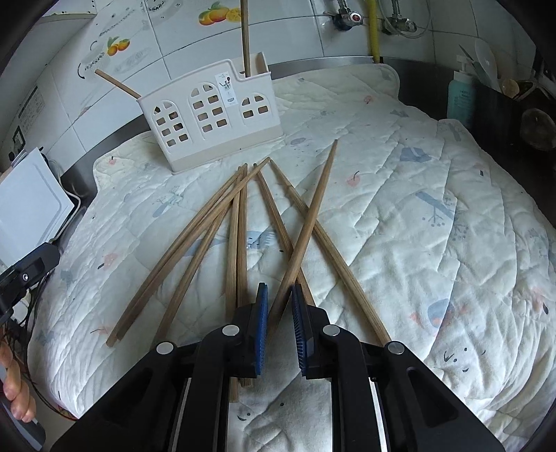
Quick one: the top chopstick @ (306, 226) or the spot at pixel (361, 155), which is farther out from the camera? spot at pixel (361, 155)
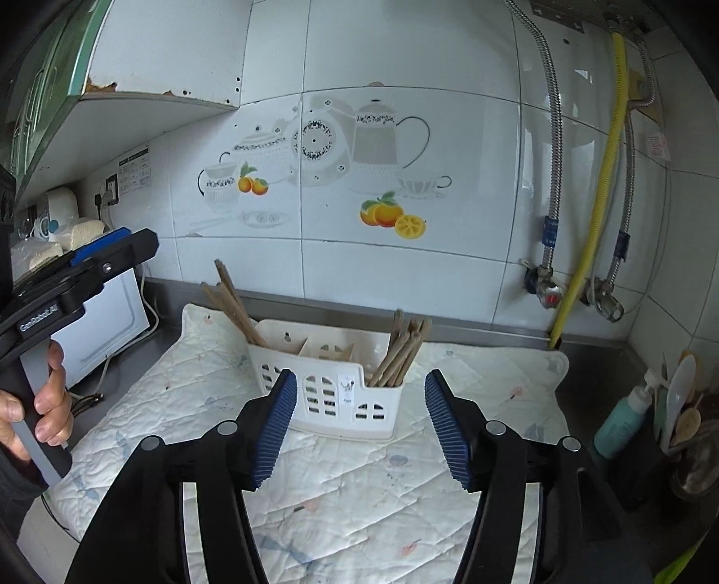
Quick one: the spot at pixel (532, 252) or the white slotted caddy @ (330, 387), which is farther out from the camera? spot at pixel (532, 252)
